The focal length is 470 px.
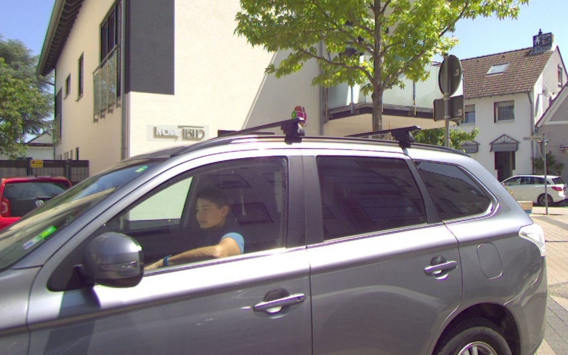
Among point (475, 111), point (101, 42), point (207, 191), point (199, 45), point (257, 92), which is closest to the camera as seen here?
point (207, 191)

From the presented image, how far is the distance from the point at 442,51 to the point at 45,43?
58.4 feet

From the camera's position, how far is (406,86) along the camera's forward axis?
433 inches

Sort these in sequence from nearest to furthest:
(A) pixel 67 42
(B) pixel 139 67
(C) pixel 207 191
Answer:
(C) pixel 207 191 < (B) pixel 139 67 < (A) pixel 67 42

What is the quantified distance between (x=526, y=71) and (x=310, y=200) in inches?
1203

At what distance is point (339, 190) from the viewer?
2.51m

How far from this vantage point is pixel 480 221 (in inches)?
112

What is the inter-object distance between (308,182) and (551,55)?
112 feet

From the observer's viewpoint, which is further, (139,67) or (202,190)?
(139,67)

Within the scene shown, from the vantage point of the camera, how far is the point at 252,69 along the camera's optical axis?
35.3 ft

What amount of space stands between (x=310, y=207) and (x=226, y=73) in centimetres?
824

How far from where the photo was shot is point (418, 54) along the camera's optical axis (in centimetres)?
665

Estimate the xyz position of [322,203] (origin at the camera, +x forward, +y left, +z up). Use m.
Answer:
(2.63, -0.21, -0.13)

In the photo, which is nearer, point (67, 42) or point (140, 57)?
point (140, 57)

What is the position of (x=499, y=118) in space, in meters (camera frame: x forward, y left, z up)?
(28.94, -13.22, 3.49)

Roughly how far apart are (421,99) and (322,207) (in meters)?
9.42

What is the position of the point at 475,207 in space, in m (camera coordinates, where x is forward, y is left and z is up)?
(2.72, -1.09, -0.16)

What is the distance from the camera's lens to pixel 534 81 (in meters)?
28.2

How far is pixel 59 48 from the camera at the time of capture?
20.7 metres

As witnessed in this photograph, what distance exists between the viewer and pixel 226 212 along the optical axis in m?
3.58

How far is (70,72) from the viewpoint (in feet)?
56.6

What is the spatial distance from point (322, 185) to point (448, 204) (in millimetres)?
798

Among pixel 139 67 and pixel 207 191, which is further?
pixel 139 67
